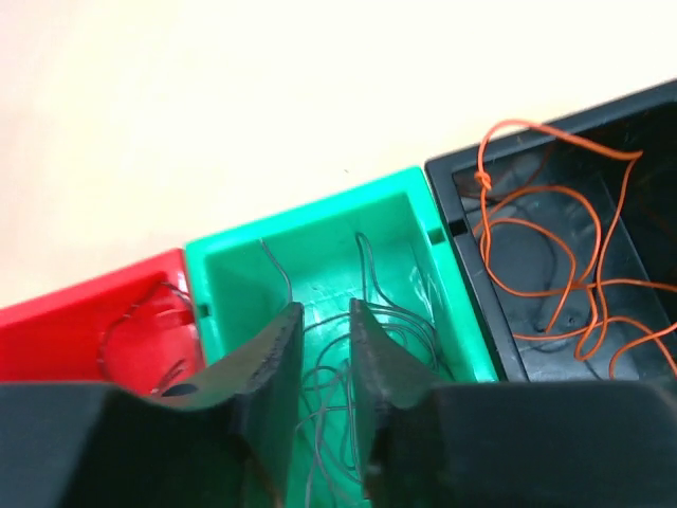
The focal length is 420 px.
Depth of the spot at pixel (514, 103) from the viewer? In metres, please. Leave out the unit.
0.266
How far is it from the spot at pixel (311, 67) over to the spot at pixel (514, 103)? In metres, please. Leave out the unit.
0.141
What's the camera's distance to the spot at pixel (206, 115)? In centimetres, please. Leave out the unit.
30.3
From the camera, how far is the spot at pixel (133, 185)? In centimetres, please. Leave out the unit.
30.3
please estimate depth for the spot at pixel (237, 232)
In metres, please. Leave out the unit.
0.198
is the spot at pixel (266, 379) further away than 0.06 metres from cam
Yes.
